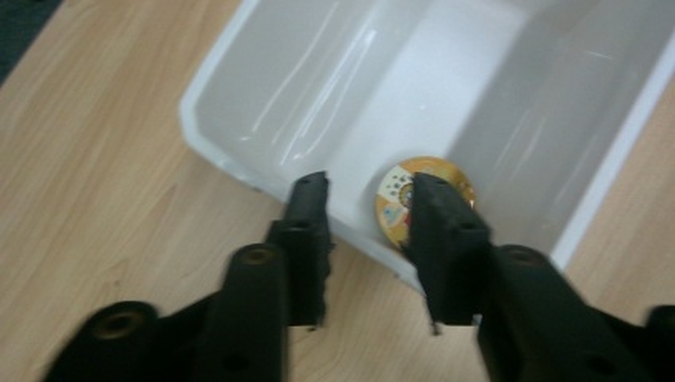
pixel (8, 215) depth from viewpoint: 0.296 meters
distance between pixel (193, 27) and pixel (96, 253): 0.211 meters
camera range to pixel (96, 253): 0.285 meters
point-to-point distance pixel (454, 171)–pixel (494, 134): 0.059 meters
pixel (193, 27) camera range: 0.304 meters
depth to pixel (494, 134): 0.271 meters
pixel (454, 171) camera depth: 0.241 meters
